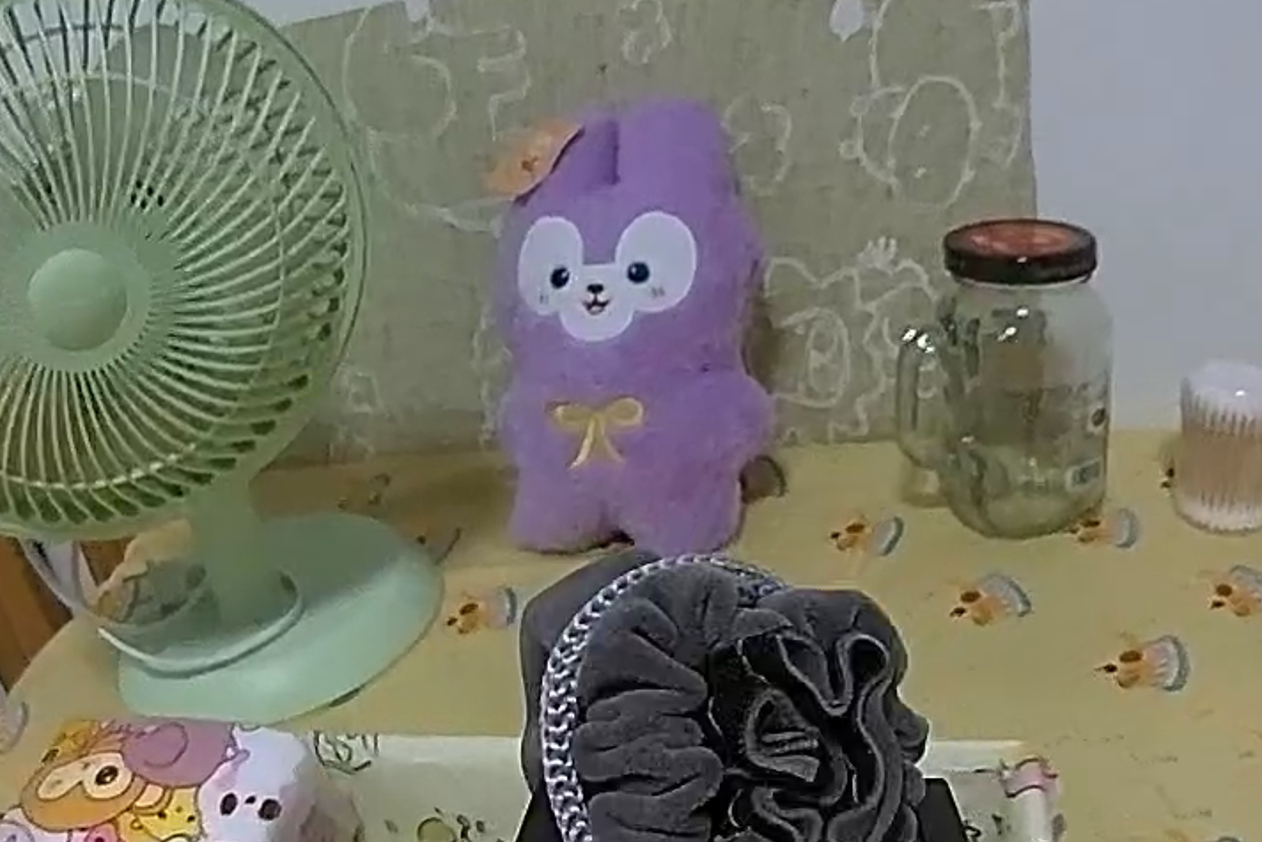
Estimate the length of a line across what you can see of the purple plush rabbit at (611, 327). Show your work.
Physical size: about 11.7 cm
Opposite edges: (504, 332), (745, 322)
Apparent size = sqrt((745 - 504)^2 + (332 - 322)^2) = 241 px
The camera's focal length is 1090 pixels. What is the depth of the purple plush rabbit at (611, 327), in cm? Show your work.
Depth = focal length * physical size / apparent size = 1090 * 11.7 / 241 = 52.9 cm
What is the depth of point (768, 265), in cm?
57.7
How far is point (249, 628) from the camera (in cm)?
46.5
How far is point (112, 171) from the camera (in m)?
0.307
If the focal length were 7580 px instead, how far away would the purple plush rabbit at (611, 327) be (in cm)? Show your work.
Depth = focal length * physical size / apparent size = 7580 * 11.7 / 241 = 368.0 cm
